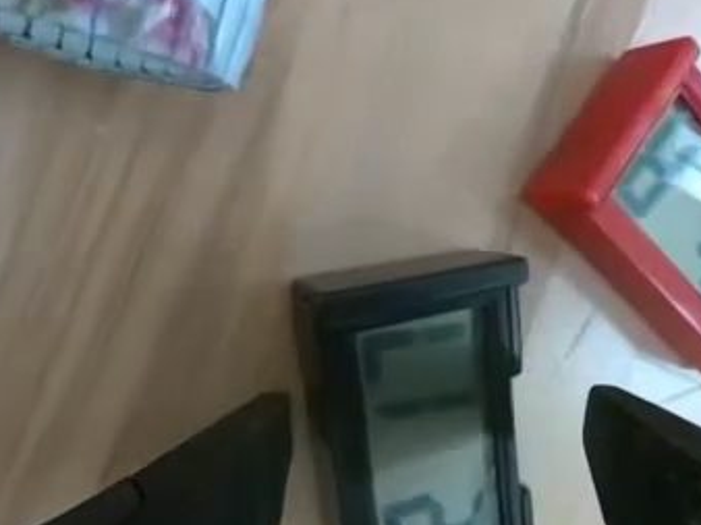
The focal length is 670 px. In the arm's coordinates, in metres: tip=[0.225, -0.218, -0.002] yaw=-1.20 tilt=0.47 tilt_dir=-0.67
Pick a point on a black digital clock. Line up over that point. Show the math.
Black digital clock: pixel (422, 449)
Where the gripper would land: (446, 415)
Error right in the picture ≈ -0.006 m
Error up in the picture ≈ -0.004 m
Picture right, in the arm's axes = (cos(yaw), sin(yaw)) = (cos(-1.20), sin(-1.20)) = (0.362, -0.932)
Picture up, in the arm's axes = (-sin(yaw), cos(yaw)) = (0.932, 0.362)
Move = error right × picture right + error up × picture up = -0.006 × (0.362, -0.932) + (-0.004) × (0.932, 0.362) = (-0.006, 0.004) m
Target = tip + move = (0.225, -0.218) + (-0.006, 0.004) = (0.219, -0.214) m
Length of the move = √((-0.006)² + 0.004²) = 0.007 m
Lined up before moving (within 0.02 m)? 0.007 < 0.02, so yes
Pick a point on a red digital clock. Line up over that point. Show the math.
Red digital clock: pixel (687, 210)
Where the gripper would land: (446, 415)
Error right in the picture ≈ 0.049 m
Error up in the picture ≈ 0.033 m
Picture right, in the arm's axes = (cos(yaw), sin(yaw)) = (cos(-1.20), sin(-1.20)) = (0.362, -0.932)
Picture up, in the arm's axes = (-sin(yaw), cos(yaw)) = (0.932, 0.362)
Move = error right × picture right + error up × picture up = 0.049 × (0.362, -0.932) + 0.033 × (0.932, 0.362) = (0.048, -0.034) m
Target = tip + move = (0.225, -0.218) + (0.048, -0.034) = (0.273, -0.252) m
Length of the move = √(0.048² + (-0.034)²) = 0.059 m
Lined up before moving (within 0.02 m)? 0.059 ≥ 0.02, so no
